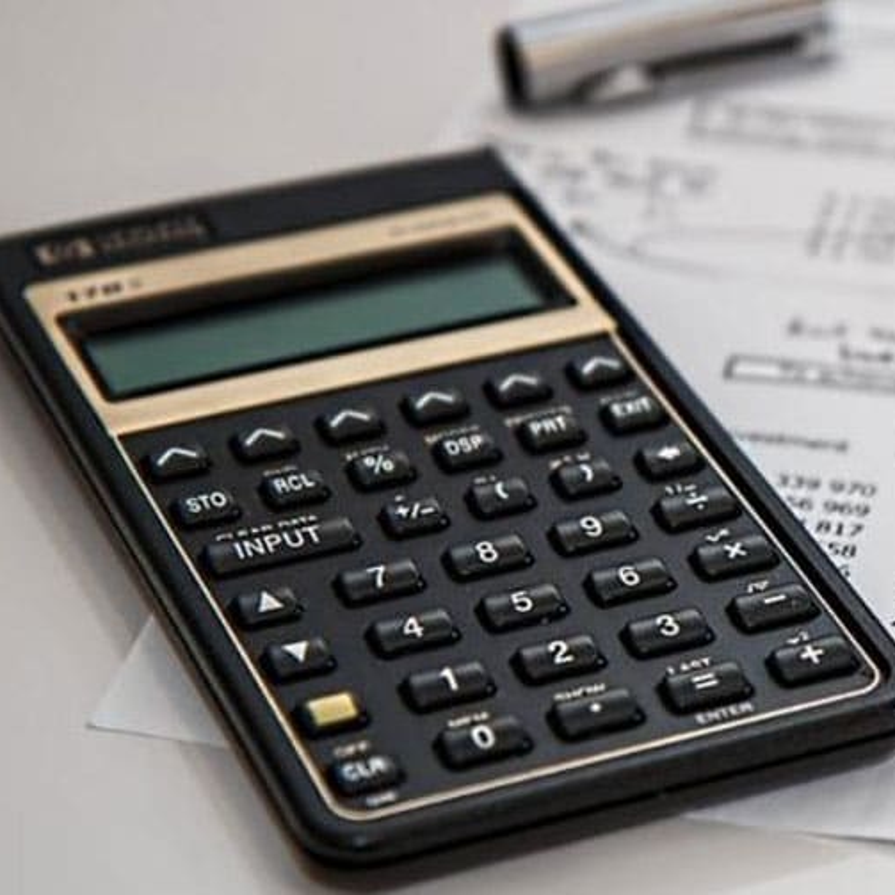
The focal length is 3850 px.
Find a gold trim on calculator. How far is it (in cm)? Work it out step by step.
Position in the image: (358, 372)
Opposite edges: (52, 280), (878, 685)
Size in the image = sqrt((878 - 52)^2 + (685 - 280)^2) = 920 px
Actual size: about 13.4 cm
Distance = focal length * actual size / size in the image = 3850 * 13.4 / 920 = 56.1 cm
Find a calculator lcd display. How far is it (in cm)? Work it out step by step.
Position in the image: (314, 322)
Opposite edges: (93, 365), (545, 280)
Size in the image = sqrt((545 - 93)^2 + (365 - 280)^2) = 460 px
Actual size: about 6.7 cm
Distance = focal length * actual size / size in the image = 3850 * 6.7 / 460 = 56.1 cm
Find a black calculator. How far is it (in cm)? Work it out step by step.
Position in the image: (438, 515)
Opposite edges: (11, 237), (844, 764)
Size in the image = sqrt((844 - 11)^2 + (764 - 237)^2) = 986 px
Actual size: about 13.4 cm
Distance = focal length * actual size / size in the image = 3850 * 13.4 / 986 = 52.3 cm
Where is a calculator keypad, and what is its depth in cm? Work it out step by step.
Position in the image: (490, 570)
Opposite edges: (159, 506), (858, 650)
Size in the image = sqrt((858 - 159)^2 + (650 - 506)^2) = 714 px
Actual size: about 9.5 cm
Distance = focal length * actual size / size in the image = 3850 * 9.5 / 714 = 51.2 cm
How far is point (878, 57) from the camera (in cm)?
67.4
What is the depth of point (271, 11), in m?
0.684
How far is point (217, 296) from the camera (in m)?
0.567
